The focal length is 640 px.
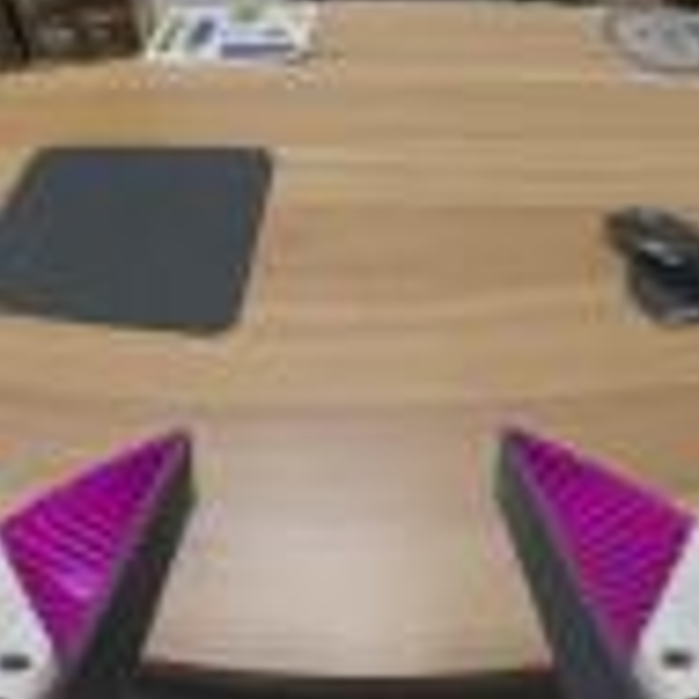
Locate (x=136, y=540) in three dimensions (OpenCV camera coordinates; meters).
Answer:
(-0.040, 0.039, 0.116)

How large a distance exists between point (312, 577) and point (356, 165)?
35.9 cm

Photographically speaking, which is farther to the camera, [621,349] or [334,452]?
[621,349]

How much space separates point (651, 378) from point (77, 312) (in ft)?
1.41

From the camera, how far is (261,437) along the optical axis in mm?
416

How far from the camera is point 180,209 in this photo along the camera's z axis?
0.53 metres

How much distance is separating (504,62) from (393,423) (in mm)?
457

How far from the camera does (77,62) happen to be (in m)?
0.67

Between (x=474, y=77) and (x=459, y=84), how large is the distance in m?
0.02

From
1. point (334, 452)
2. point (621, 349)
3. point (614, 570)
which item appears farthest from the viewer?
point (621, 349)

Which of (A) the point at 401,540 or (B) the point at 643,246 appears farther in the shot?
(B) the point at 643,246

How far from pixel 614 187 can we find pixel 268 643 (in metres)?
0.47

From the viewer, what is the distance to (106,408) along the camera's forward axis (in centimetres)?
42.6

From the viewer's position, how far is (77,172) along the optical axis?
0.56 m

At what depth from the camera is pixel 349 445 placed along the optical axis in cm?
41.2

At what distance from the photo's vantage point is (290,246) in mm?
507

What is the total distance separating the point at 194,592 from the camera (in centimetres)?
35.8

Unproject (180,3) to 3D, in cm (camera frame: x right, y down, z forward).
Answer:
(-54.6, -106.9, 177.3)

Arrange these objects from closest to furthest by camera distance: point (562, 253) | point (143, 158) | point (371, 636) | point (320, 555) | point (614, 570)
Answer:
point (614, 570)
point (371, 636)
point (320, 555)
point (562, 253)
point (143, 158)

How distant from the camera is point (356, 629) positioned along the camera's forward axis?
0.35 metres

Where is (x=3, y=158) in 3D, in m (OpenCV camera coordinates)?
(-0.362, -0.182, 0.580)

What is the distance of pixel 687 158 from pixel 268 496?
0.50 metres

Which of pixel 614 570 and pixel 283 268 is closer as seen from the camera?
pixel 614 570
